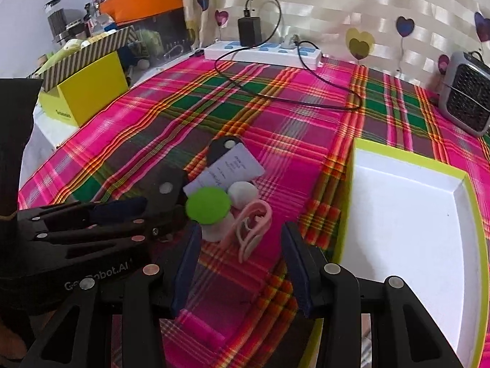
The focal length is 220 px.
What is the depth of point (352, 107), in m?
0.286
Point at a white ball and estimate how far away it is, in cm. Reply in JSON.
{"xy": [241, 191], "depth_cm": 17.6}
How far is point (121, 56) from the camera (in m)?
0.463
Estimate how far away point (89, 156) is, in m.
0.268
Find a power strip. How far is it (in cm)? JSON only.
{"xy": [269, 53], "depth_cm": 39.5}
